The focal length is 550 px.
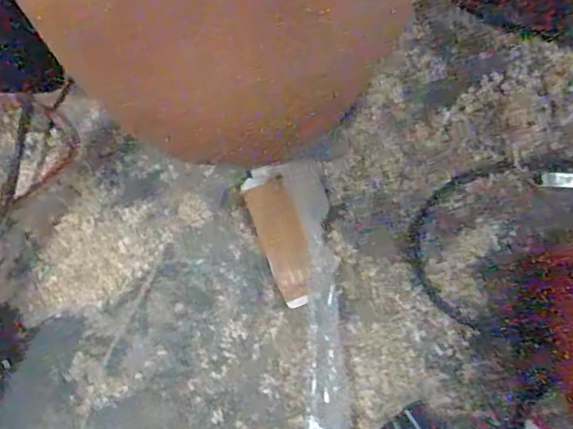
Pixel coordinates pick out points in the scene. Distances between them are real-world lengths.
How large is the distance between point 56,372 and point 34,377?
19 mm

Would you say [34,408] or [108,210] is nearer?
[34,408]

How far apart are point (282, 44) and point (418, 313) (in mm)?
275

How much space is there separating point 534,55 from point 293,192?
26.1cm

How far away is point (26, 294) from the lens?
475 mm

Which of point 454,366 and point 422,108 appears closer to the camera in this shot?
point 454,366

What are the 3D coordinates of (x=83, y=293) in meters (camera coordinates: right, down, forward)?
(-0.177, 0.069, 0.474)

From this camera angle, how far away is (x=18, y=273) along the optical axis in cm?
48.2

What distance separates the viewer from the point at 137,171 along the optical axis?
1.694ft

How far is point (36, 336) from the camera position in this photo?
46.2 cm

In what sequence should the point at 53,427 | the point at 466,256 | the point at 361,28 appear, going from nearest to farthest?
the point at 53,427 < the point at 466,256 < the point at 361,28

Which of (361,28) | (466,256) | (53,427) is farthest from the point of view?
(361,28)

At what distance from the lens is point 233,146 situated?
20.30 inches

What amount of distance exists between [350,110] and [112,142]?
0.228m

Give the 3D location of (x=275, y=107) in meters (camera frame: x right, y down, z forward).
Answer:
(-0.010, -0.099, 0.514)

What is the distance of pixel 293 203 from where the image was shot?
1.590 ft

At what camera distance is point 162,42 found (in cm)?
52.7

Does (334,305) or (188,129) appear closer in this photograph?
(334,305)

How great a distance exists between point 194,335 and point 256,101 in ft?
0.725

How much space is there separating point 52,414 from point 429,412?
0.303 metres

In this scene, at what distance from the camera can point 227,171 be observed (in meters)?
0.511

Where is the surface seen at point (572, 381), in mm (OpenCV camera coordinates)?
(224, 131, 427)

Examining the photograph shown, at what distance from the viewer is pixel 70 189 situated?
1.673 ft
